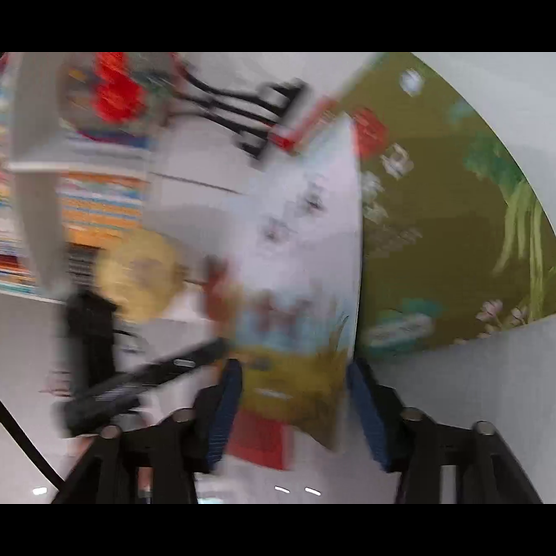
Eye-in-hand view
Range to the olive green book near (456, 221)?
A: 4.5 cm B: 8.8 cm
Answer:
B
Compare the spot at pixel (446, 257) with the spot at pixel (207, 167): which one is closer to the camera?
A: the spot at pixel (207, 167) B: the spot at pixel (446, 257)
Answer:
B
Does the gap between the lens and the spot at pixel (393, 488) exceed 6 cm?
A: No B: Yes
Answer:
B
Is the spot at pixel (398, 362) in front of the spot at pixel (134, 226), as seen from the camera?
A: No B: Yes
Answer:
B
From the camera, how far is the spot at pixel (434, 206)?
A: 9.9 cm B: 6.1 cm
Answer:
A
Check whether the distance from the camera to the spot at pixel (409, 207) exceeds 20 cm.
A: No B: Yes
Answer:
A
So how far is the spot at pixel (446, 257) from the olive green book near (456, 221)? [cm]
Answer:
1.6 cm
